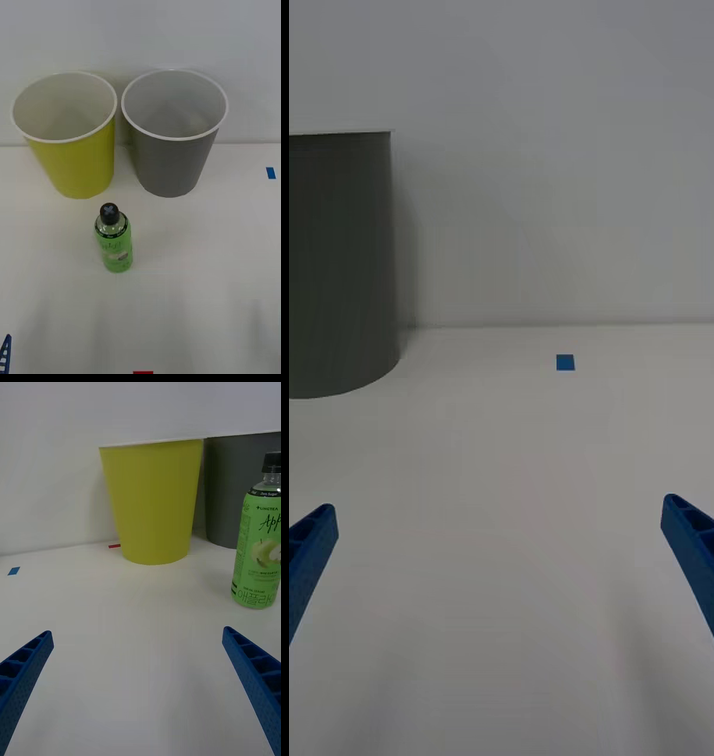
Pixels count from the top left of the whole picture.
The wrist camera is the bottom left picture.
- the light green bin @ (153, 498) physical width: 17 centimeters
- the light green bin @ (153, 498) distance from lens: 41 centimeters
